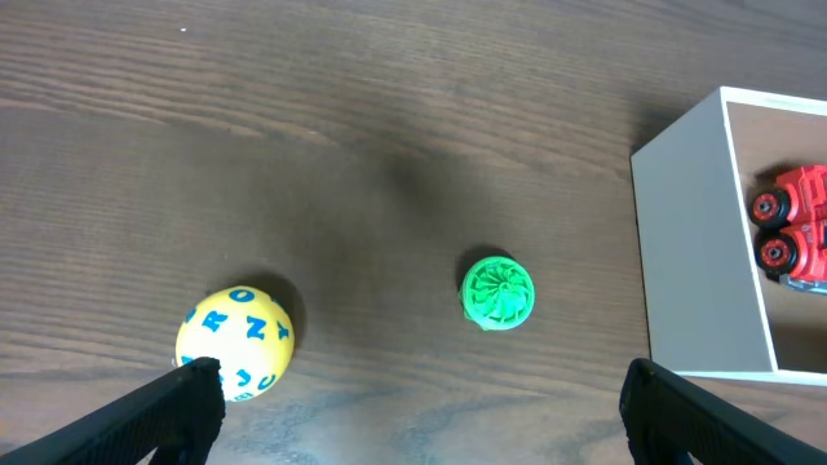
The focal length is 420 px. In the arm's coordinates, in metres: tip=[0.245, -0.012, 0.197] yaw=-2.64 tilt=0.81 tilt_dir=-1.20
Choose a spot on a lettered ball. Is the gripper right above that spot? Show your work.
Lettered ball: at (237, 328)
Spot straight below the gripper: (371, 381)
Gap right in the image ≈ -0.078 m
Gap up in the image ≈ 0.027 m
Image right, in the arm's axes = (cos(yaw), sin(yaw)) = (cos(-2.64), sin(-2.64)) = (-0.877, -0.481)
Image up, in the arm's axes = (-sin(yaw), cos(yaw)) = (0.481, -0.877)
Move = gap right * image right + gap up * image up = -0.078 * (-0.877, -0.481) + 0.027 * (0.481, -0.877) = (0.081, 0.014) m
New position = tip + move = (0.245, -0.012) + (0.081, 0.014) = (0.326, 0.002) m
Distance to move = sqrt(0.081^2 + 0.014^2) = 0.082 m
Lined up (within 0.02 m)? 0.082 >= 0.02, so no
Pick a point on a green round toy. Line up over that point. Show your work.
Green round toy: at (498, 286)
Spot straight below the gripper: (371, 381)
Gap right in the image ≈ 0.083 m
Gap up in the image ≈ 0.065 m
Image right, in the arm's axes = (cos(yaw), sin(yaw)) = (cos(-2.64), sin(-2.64)) = (-0.877, -0.481)
Image up, in the arm's axes = (-sin(yaw), cos(yaw)) = (0.481, -0.877)
Move = gap right * image right + gap up * image up = 0.083 * (-0.877, -0.481) + 0.065 * (0.481, -0.877) = (-0.042, -0.097) m
New position = tip + move = (0.245, -0.012) + (-0.042, -0.097) = (0.203, -0.109) m
Distance to move = sqrt((-0.042)^2 + (-0.097)^2) = 0.106 m
Lined up before the move (within 0.02 m)? 0.106 >= 0.02, so no
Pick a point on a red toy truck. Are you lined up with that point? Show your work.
Red toy truck: at (788, 204)
Spot straight below the gripper: (371, 381)
Gap right in the image ≈ 0.334 m
Gap up in the image ≈ 0.142 m
Image right, in the arm's axes = (cos(yaw), sin(yaw)) = (cos(-2.64), sin(-2.64)) = (-0.877, -0.481)
Image up, in the arm's axes = (-sin(yaw), cos(yaw)) = (0.481, -0.877)
Move = gap right * image right + gap up * image up = 0.334 * (-0.877, -0.481) + 0.142 * (0.481, -0.877) = (-0.225, -0.285) m
New position = tip + move = (0.245, -0.012) + (-0.225, -0.285) = (0.020, -0.297) m
Distance to move = sqrt((-0.225)^2 + (-0.285)^2) = 0.363 m
Lined up (within 0.02 m)? 0.363 >= 0.02, so no
